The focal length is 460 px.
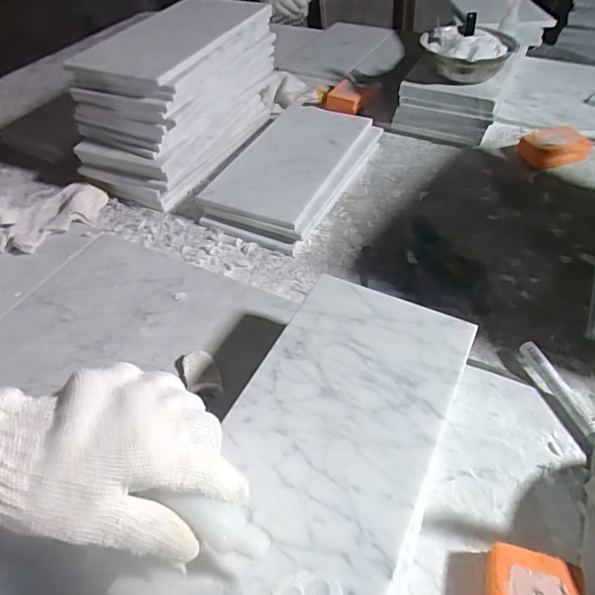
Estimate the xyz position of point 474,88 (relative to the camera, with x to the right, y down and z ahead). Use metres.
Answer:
(0.292, -0.345, 0.751)

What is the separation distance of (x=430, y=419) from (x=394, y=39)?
1.003 m

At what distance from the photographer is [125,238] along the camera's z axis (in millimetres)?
635

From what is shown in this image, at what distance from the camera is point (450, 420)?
0.429 metres

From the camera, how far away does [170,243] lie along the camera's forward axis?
2.065ft

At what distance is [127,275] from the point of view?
571mm

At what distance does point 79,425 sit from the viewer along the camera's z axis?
0.229 m

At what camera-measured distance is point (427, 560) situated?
352mm

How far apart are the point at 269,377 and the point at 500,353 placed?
0.894 feet

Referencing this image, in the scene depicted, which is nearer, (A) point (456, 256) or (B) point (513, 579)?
(B) point (513, 579)

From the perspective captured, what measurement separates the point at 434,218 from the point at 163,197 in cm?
38.9

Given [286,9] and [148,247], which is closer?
[148,247]

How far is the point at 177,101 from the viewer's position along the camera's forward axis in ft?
1.928

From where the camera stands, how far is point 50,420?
23.2 centimetres

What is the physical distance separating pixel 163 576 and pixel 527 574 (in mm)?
247

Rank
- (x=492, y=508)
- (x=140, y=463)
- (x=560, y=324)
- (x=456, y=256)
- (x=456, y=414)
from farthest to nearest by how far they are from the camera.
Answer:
(x=456, y=256) → (x=560, y=324) → (x=456, y=414) → (x=492, y=508) → (x=140, y=463)

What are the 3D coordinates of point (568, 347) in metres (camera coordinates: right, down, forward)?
(0.294, 0.054, 0.495)

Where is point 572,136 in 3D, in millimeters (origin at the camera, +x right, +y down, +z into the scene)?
(452, -265, 751)

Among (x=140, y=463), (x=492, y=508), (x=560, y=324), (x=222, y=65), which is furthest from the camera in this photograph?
(x=222, y=65)

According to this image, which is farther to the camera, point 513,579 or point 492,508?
point 492,508

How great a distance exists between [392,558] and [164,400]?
17.2 cm

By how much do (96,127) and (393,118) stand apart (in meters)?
0.483

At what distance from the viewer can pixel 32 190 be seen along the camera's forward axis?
727 millimetres
